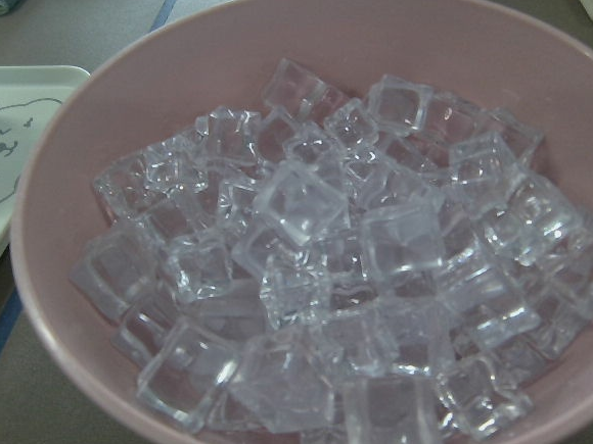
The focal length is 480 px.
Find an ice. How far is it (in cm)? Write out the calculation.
Pixel: (389, 410)
Edges: (346, 420), (435, 414)
Apparent span = sqrt((435 - 346)^2 + (420 - 414)^2) = 89 px
Actual span: about 2.4 cm
Distance from the camera = focal length * actual span / apparent span = 480 * 2.4 / 89 = 12.9 cm
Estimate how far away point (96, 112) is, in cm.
19.0
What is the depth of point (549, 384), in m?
0.136
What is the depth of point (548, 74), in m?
0.178
